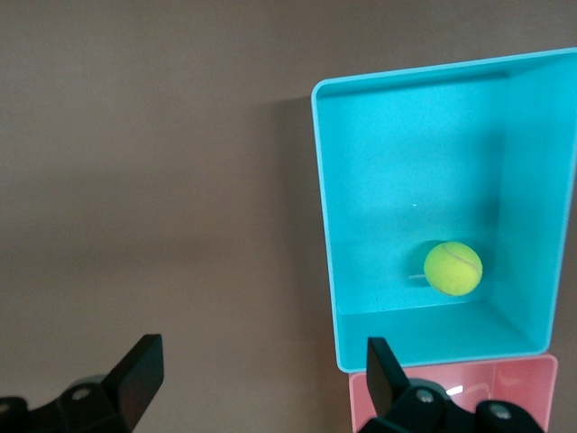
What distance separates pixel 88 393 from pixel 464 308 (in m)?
0.49

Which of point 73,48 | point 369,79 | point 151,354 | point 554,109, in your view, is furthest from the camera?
point 73,48

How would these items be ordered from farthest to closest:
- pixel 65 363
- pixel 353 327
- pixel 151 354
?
pixel 65 363 > pixel 353 327 > pixel 151 354

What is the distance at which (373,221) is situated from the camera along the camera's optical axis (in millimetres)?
449

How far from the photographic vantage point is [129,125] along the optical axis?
409 mm

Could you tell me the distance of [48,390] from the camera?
538 millimetres

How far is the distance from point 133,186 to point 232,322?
0.23m

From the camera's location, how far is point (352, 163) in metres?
0.42

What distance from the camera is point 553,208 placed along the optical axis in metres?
0.36

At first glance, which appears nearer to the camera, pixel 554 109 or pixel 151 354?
pixel 151 354

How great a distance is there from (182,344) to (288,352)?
0.15 metres

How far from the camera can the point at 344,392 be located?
0.54 metres

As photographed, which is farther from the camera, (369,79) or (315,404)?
(315,404)

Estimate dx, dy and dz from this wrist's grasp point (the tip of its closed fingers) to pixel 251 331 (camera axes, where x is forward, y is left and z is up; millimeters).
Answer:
(338, 46, -104)

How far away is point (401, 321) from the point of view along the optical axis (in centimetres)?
47.0

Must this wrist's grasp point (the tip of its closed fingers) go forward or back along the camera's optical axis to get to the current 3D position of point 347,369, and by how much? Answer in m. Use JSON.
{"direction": "forward", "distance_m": 0.245}

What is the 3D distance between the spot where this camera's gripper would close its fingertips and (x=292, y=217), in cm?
28.8

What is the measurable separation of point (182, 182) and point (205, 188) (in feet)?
0.09

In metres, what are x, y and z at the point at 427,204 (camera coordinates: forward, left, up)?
(0.441, -0.174, 0.017)

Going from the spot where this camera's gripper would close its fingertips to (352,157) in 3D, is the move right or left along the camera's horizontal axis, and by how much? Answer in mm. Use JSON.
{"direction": "right", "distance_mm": 85}

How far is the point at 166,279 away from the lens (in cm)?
47.5

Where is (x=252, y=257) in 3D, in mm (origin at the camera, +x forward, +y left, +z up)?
(464, 50, -52)

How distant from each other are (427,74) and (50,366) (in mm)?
642

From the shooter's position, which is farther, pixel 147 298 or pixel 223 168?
pixel 147 298

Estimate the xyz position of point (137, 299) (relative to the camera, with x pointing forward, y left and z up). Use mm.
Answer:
(486, 214, -115)

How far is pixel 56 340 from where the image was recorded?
20.03 inches

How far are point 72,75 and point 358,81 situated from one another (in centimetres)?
32.0
